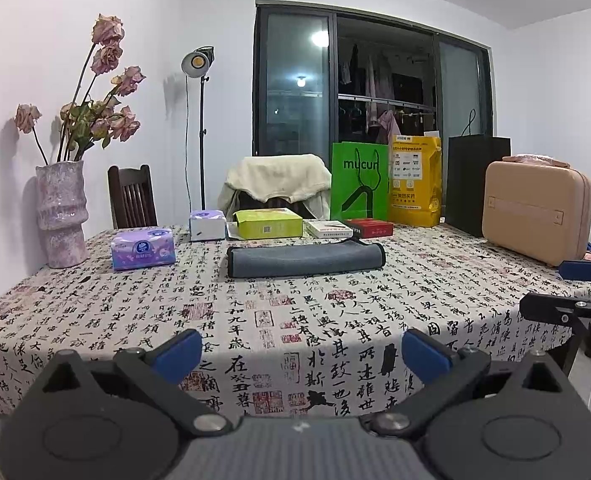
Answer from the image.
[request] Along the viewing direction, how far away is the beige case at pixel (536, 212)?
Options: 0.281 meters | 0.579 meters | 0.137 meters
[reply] 0.579 meters
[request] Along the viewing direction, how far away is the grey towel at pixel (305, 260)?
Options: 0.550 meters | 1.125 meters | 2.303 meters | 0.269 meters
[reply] 0.550 meters
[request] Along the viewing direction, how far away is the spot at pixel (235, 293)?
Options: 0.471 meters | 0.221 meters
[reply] 0.471 meters
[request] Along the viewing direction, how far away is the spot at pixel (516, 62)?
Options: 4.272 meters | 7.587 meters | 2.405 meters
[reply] 2.405 meters
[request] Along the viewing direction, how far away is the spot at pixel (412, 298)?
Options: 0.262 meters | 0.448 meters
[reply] 0.448 meters
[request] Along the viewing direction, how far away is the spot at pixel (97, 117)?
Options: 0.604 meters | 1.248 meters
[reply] 0.604 meters
